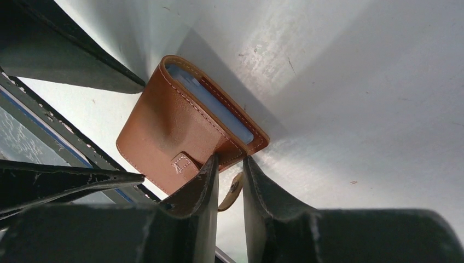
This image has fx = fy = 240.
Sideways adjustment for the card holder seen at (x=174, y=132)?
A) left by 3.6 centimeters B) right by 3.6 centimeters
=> A)
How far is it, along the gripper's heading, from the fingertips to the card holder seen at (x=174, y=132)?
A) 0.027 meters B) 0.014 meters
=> B)
